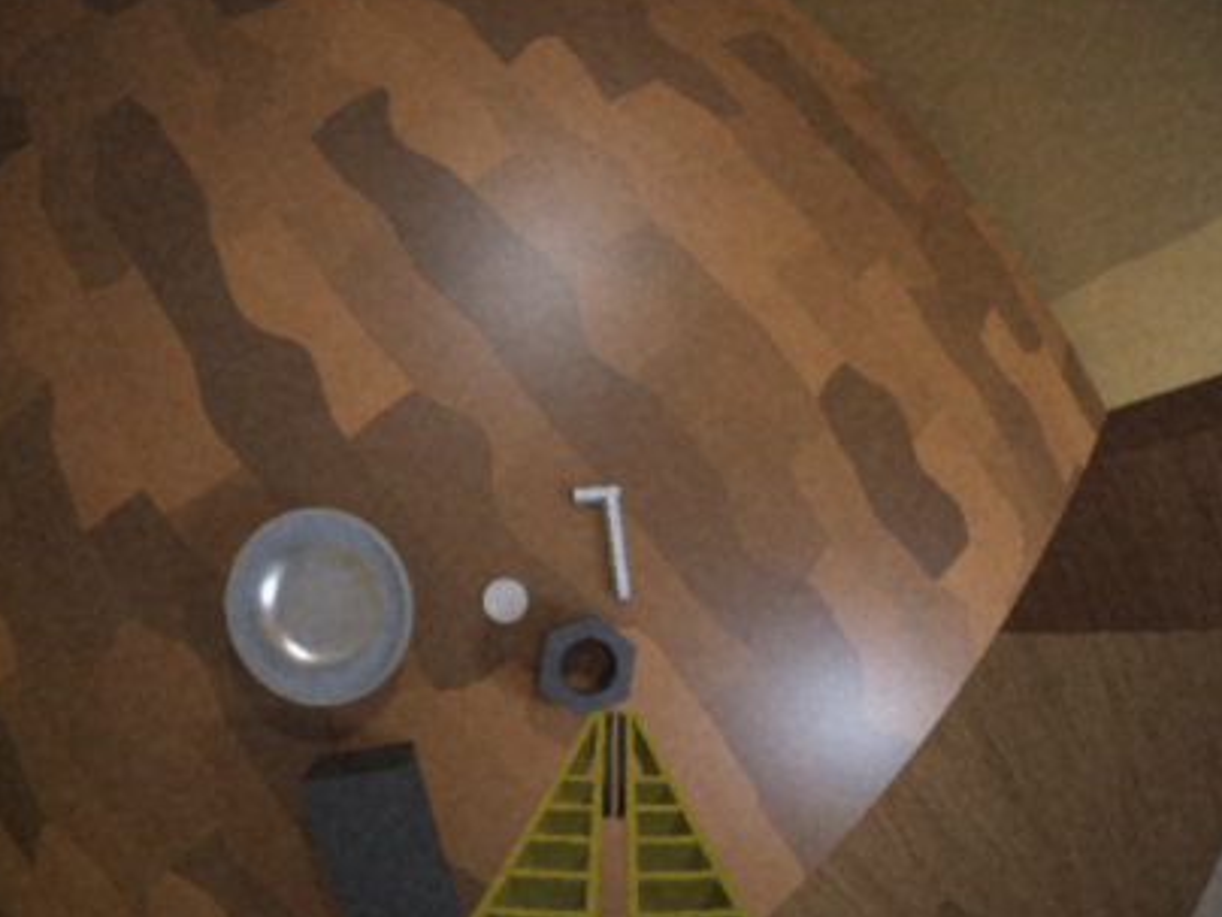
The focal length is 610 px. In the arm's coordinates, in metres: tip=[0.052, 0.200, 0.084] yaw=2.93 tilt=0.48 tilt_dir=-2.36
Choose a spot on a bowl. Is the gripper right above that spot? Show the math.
Bowl: pixel (319, 606)
Spot straight below the gripper: (552, 678)
Gap right in the picture: about -0.098 m
Gap up in the picture: about 0.025 m
Picture right, in the arm's axes = (cos(yaw), sin(yaw)) = (cos(2.93), sin(2.93)) = (-0.978, 0.210)
Picture up, in the arm's axes = (-sin(yaw), cos(yaw)) = (-0.210, -0.978)
Move = gap right * picture right + gap up * picture up = -0.098 * (-0.978, 0.210) + 0.025 * (-0.210, -0.978) = (0.091, -0.045) m
Target = tip + move = (0.052, 0.200) + (0.091, -0.045) = (0.143, 0.155) m
Length of the move = sqrt(0.091^2 + (-0.045)^2) = 0.102 m
Lined up (within 0.02 m)? 0.102 >= 0.02, so no
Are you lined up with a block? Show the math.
Block: pixel (382, 854)
Spot straight below the gripper: (552, 678)
Gap right in the picture: about -0.069 m
Gap up in the picture: about -0.069 m
Picture right, in the arm's axes = (cos(yaw), sin(yaw)) = (cos(2.93), sin(2.93)) = (-0.978, 0.210)
Picture up, in the arm's axes = (-sin(yaw), cos(yaw)) = (-0.210, -0.978)
Move = gap right * picture right + gap up * picture up = -0.069 * (-0.978, 0.210) + (-0.069) * (-0.210, -0.978) = (0.082, 0.053) m
Target = tip + move = (0.052, 0.200) + (0.082, 0.053) = (0.134, 0.253) m
Length of the move = sqrt(0.082^2 + 0.053^2) = 0.098 m
Lined up (within 0.02 m)? 0.098 >= 0.02, so no
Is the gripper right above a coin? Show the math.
Coin: pixel (503, 600)
Spot straight below the gripper: (552, 678)
Gap right in the picture: about -0.019 m
Gap up in the picture: about 0.032 m
Picture right, in the arm's axes = (cos(yaw), sin(yaw)) = (cos(2.93), sin(2.93)) = (-0.978, 0.210)
Picture up, in the arm's axes = (-sin(yaw), cos(yaw)) = (-0.210, -0.978)
Move = gap right * picture right + gap up * picture up = -0.019 * (-0.978, 0.210) + 0.032 * (-0.210, -0.978) = (0.012, -0.035) m
Target = tip + move = (0.052, 0.200) + (0.012, -0.035) = (0.064, 0.165) m
Length of the move = sqrt(0.012^2 + (-0.035)^2) = 0.037 m
Lined up (within 0.02 m)? 0.037 >= 0.02, so no
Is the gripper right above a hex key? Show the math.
Hex key: pixel (612, 531)
Spot straight below the gripper: (552, 678)
Gap right in the picture: about 0.028 m
Gap up in the picture: about 0.063 m
Picture right, in the arm's axes = (cos(yaw), sin(yaw)) = (cos(2.93), sin(2.93)) = (-0.978, 0.210)
Picture up, in the arm's axes = (-sin(yaw), cos(yaw)) = (-0.210, -0.978)
Move = gap right * picture right + gap up * picture up = 0.028 * (-0.978, 0.210) + 0.063 * (-0.210, -0.978) = (-0.041, -0.056) m
Target = tip + move = (0.052, 0.200) + (-0.041, -0.056) = (0.011, 0.144) m
Length of the move = sqrt((-0.041)^2 + (-0.056)^2) = 0.069 m
Lined up (within 0.02 m)? 0.069 >= 0.02, so no
